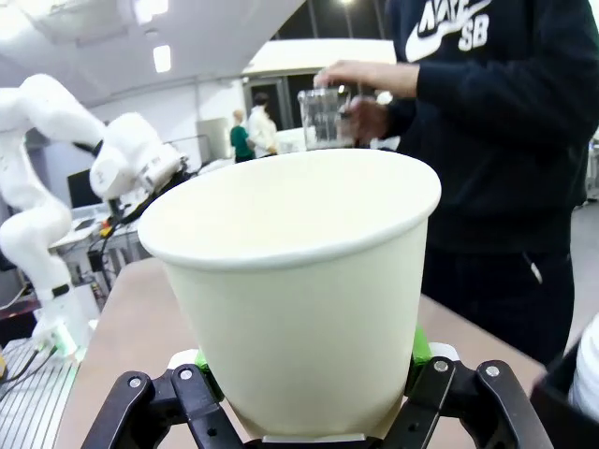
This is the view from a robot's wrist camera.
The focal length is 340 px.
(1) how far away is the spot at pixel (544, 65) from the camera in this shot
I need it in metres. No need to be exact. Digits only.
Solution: 0.32
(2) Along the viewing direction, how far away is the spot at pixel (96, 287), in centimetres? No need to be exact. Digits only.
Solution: 223
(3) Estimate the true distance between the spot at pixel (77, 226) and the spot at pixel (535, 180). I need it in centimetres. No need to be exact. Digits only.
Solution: 300
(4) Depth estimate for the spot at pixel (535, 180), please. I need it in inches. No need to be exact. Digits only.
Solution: 16
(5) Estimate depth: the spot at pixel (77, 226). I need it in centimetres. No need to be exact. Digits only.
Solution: 244
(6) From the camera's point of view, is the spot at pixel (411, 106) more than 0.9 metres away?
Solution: no
